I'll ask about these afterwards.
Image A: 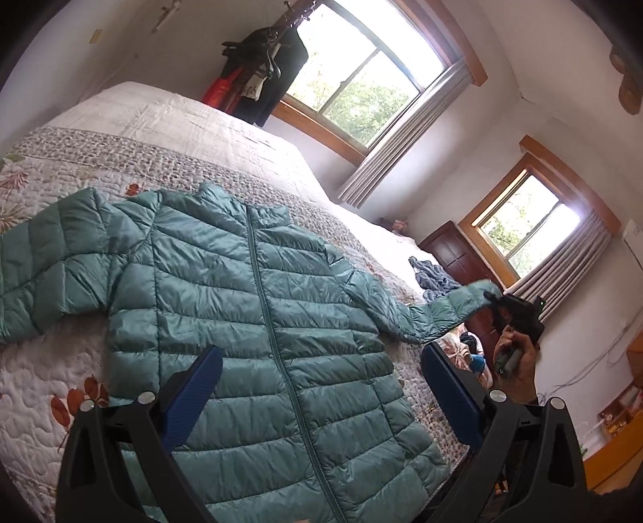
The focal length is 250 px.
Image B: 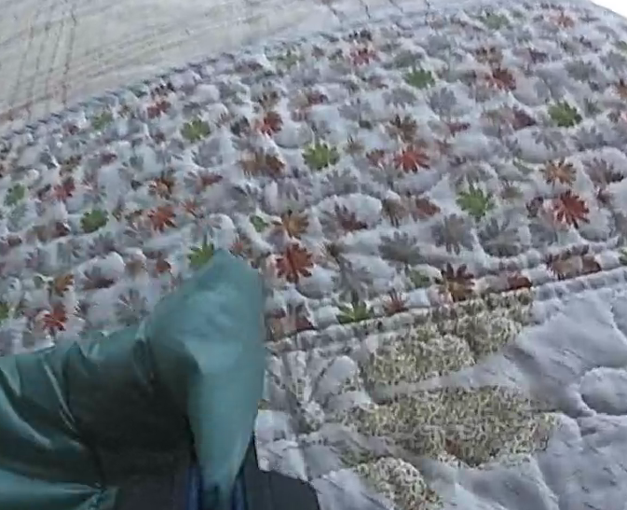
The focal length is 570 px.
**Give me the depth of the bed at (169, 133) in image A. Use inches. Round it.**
Approximately 19 inches

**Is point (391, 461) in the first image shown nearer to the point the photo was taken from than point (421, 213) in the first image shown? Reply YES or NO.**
YES

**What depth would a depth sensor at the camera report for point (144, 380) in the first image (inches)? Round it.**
Approximately 6 inches

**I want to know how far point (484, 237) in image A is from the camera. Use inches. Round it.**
Approximately 91 inches

